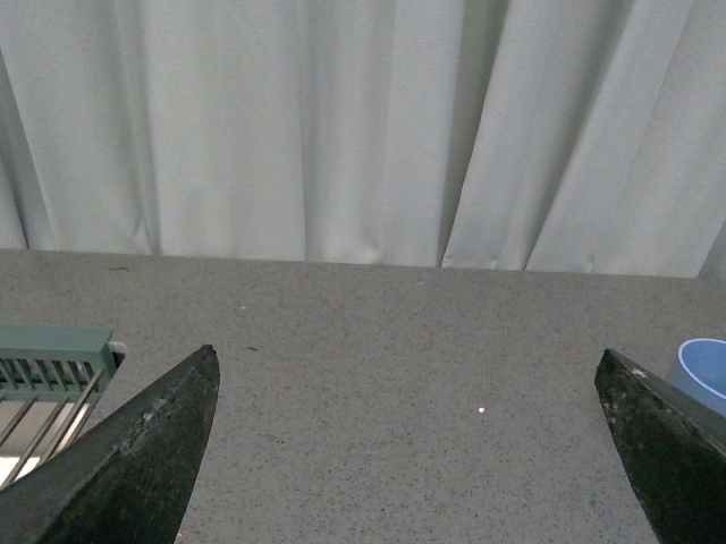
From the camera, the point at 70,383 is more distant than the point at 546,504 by 0.132 meters.
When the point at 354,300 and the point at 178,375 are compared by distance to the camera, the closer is the point at 178,375.
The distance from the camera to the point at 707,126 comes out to 0.558 meters.
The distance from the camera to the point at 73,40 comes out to 0.508 meters.
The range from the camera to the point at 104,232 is 0.642 meters.
